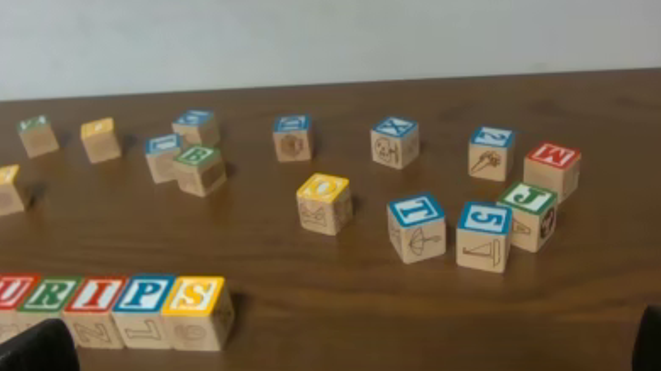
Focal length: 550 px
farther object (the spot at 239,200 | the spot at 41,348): spot at 239,200
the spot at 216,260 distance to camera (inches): 15
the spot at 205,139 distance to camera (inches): 21
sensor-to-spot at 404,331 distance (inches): 13
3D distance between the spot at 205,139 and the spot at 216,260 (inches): 7
